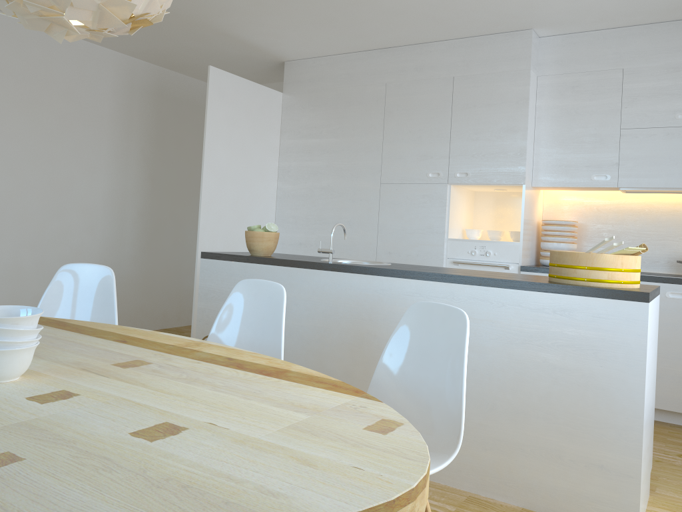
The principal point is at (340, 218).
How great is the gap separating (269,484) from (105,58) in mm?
5396

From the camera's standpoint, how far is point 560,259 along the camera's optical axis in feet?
8.45

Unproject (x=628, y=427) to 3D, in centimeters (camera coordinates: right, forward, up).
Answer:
(112, 229, -81)

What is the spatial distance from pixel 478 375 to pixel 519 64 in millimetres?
2666

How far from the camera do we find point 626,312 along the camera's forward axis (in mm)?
2317

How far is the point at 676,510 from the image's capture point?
255 centimetres

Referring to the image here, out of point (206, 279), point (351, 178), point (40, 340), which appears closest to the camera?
point (40, 340)

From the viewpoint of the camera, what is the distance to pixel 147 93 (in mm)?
5905

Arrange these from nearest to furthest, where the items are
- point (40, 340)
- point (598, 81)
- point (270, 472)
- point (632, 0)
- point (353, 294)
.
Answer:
point (270, 472) → point (40, 340) → point (353, 294) → point (632, 0) → point (598, 81)

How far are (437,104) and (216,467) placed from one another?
4137 mm

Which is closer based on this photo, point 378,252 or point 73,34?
point 73,34

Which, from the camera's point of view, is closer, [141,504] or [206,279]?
[141,504]

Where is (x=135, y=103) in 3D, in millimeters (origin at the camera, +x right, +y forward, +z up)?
(-2018, 5789, 1129)

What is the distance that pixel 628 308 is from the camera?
91.0 inches

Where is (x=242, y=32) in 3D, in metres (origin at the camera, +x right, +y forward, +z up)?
(-0.81, 4.83, 1.52)

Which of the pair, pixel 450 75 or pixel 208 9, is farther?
pixel 450 75

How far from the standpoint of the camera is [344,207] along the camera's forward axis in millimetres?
5144

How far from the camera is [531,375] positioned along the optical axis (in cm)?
249

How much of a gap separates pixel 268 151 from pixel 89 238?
1.82 meters

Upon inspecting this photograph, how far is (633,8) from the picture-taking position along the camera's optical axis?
3891 millimetres

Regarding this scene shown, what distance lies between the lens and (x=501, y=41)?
4478 millimetres

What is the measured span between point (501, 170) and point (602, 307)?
2.20m

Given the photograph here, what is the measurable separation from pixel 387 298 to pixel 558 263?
2.64 ft
